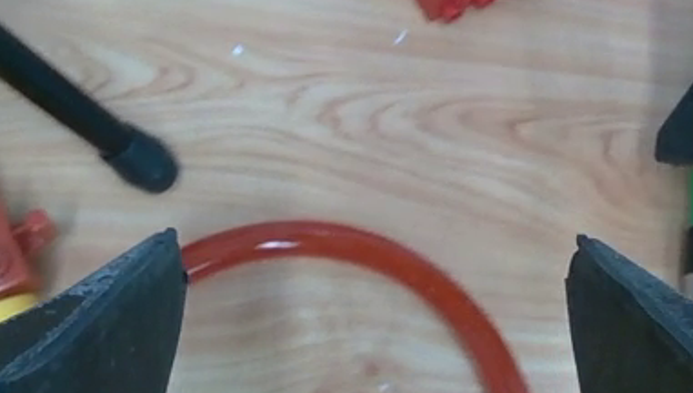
How far away from the viewer does pixel <250, 282> sit (cm)? A rough figure will do. 28
whats closer to the camera pixel <159, 382> or pixel <668, 126> pixel <159, 382>
What's the depth to pixel <364, 235> (cm)? A rough figure will do. 28
Report the depth value at pixel <386, 33>. (in cm) A rough figure will do. 31
